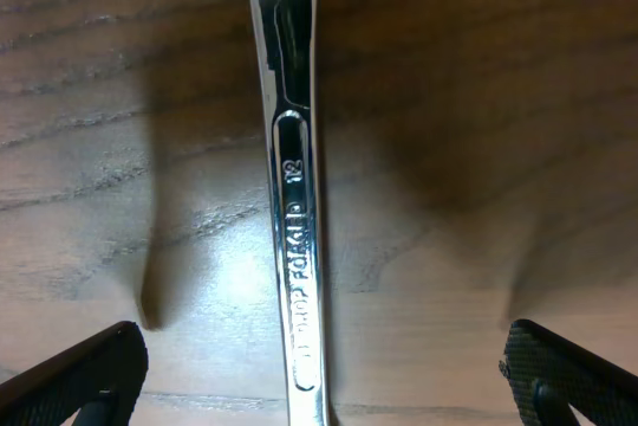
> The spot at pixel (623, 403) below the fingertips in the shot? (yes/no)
Yes
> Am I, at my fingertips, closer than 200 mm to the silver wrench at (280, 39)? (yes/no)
Yes
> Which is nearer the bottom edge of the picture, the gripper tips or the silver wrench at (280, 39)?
The gripper tips
